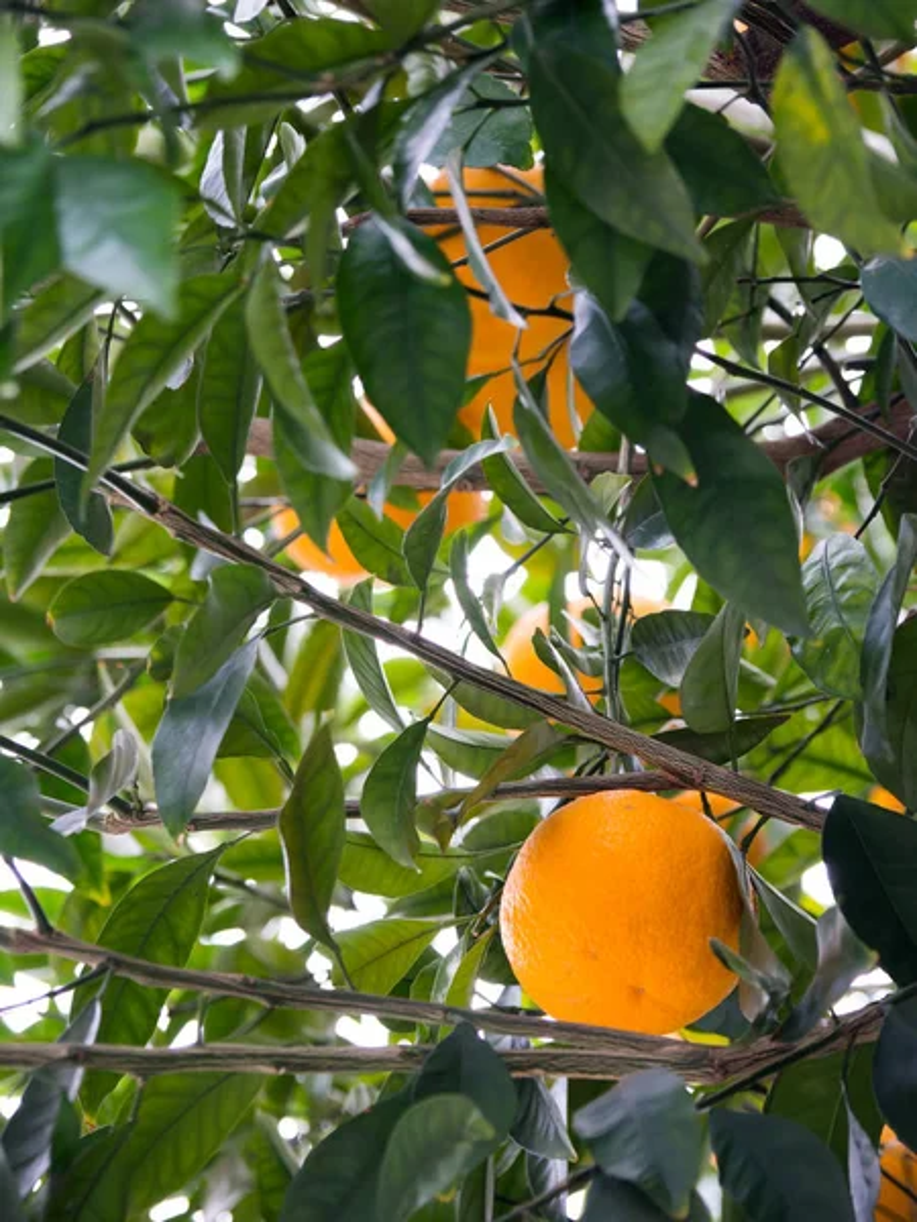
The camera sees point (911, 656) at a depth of 692 millimeters.
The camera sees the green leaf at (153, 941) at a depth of 714 millimeters.
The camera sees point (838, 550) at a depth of 713 millimeters.
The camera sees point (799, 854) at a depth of 897 millimeters.
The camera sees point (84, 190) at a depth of 456 millimeters.
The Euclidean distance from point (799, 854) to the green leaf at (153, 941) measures 303 millimeters.
